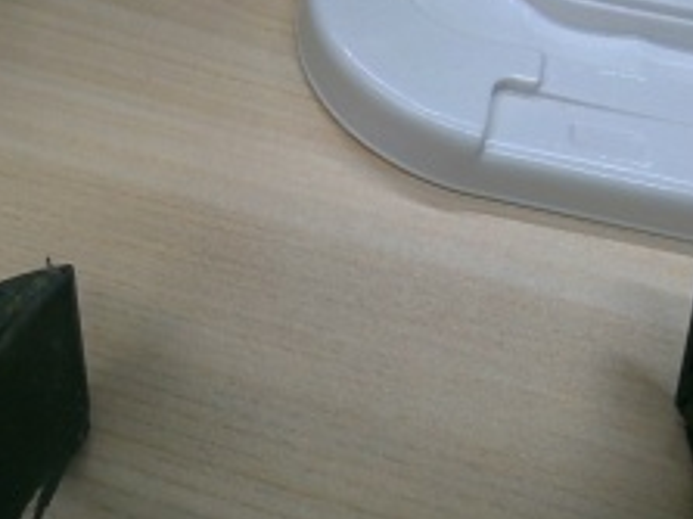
What's the depth to the point at 262,275?
Looks like 108 mm.
How far away from the viewer does the point at 467,156 sit?
Roughly 110 mm.
From the camera, how far is the point at 119,138?
Roughly 120 mm from the viewpoint.
Along the viewing direction, how far away is the point at 306,107?
125 mm.
Estimate how far the point at 368,324 lies from the point at 23,188 in the physical scene.
64 mm
Distance of the point at 455,79 from the lens?
It's roughly 112 mm from the lens.
Taking depth into account, what's the distance between the point at 455,79 and the point at 306,107?
It's about 29 mm.
